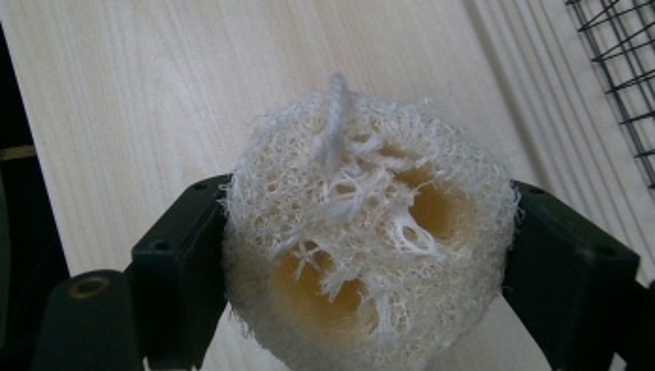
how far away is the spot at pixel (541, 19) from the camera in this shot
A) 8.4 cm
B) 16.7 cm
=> B
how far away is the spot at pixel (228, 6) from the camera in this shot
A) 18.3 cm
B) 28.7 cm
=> A
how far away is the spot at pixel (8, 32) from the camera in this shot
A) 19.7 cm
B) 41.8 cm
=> A
